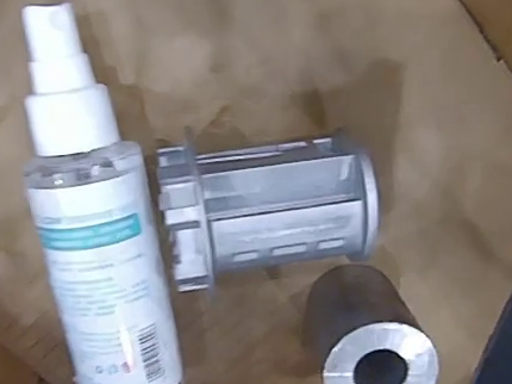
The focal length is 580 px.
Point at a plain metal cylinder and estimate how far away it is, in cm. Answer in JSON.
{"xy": [367, 341], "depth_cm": 18.2}
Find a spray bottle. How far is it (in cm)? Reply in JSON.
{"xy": [86, 179], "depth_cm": 17.7}
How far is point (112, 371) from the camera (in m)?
0.199
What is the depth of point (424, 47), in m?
0.203
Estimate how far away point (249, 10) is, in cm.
19.7
